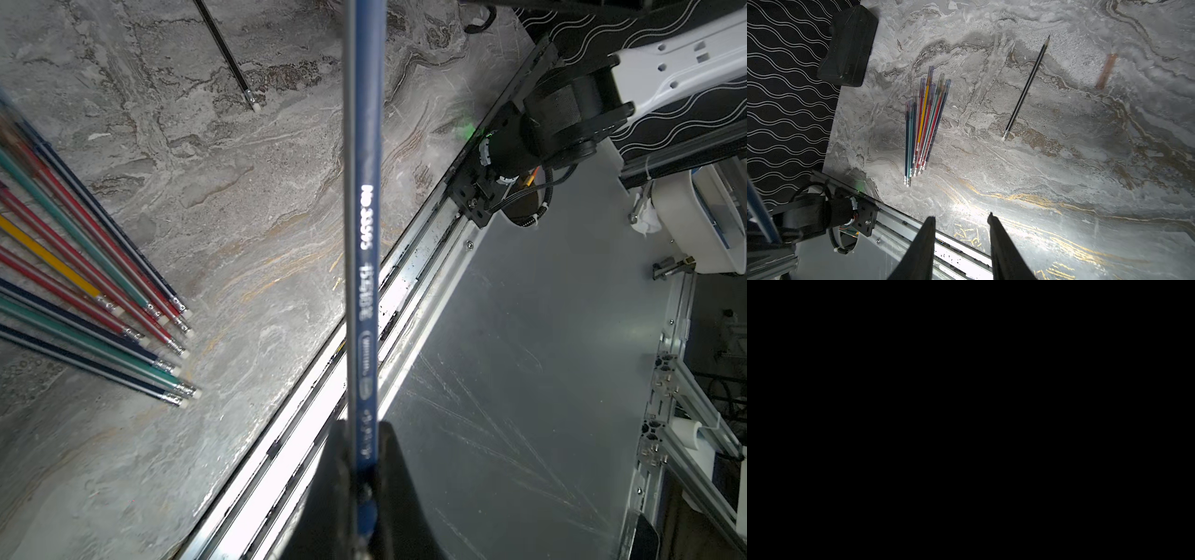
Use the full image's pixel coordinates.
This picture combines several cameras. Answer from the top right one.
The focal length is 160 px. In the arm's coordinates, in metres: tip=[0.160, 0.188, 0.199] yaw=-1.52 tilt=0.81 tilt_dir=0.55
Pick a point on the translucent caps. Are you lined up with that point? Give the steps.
Translucent caps: at (930, 74)
Going straight down, the gripper lands at: (1015, 193)
Gap right in the image ≈ -0.183 m
Gap up in the image ≈ 0.253 m
Image right, in the arm's axes = (cos(yaw), sin(yaw)) = (cos(-1.52), sin(-1.52)) = (0.051, -0.999)
Image up, in the arm's axes = (-sin(yaw), cos(yaw)) = (0.999, 0.051)
Move = gap right × image right + gap up × image up = -0.183 × (0.051, -0.999) + 0.253 × (0.999, 0.051) = (0.243, 0.196) m
New position = tip + move = (0.160, 0.188) + (0.243, 0.196) = (0.403, 0.384) m
Length of the move = √(0.243² + 0.196²) = 0.312 m
Lined up (within 0.02 m)? 0.312 ≥ 0.02, so no
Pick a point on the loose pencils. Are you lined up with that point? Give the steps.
Loose pencils: at (926, 120)
Going straight down, the gripper lands at: (1015, 193)
Gap right in the image ≈ -0.190 m
Gap up in the image ≈ 0.143 m
Image right, in the arm's axes = (cos(yaw), sin(yaw)) = (cos(-1.52), sin(-1.52)) = (0.051, -0.999)
Image up, in the arm's axes = (-sin(yaw), cos(yaw)) = (0.999, 0.051)
Move = gap right × image right + gap up × image up = -0.190 × (0.051, -0.999) + 0.143 × (0.999, 0.051) = (0.133, 0.197) m
New position = tip + move = (0.160, 0.188) + (0.133, 0.197) = (0.293, 0.385) m
Length of the move = √(0.133² + 0.197²) = 0.238 m
Lined up (within 0.02 m)? 0.238 ≥ 0.02, so no
